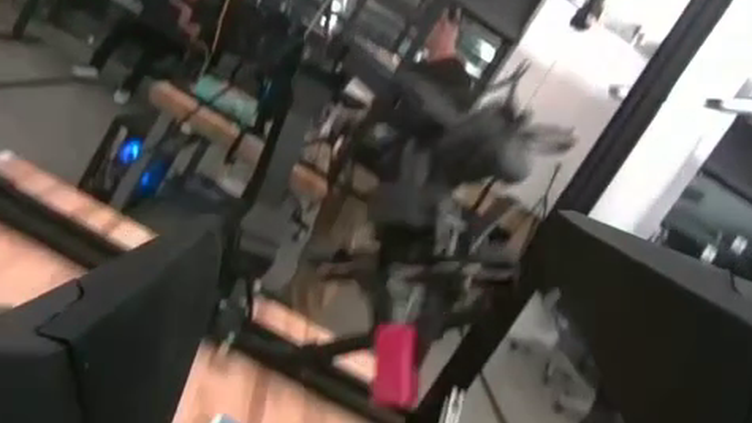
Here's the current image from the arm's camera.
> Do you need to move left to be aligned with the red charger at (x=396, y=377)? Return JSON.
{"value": false}
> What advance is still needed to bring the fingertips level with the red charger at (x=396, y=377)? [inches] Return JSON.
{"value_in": 8.0}
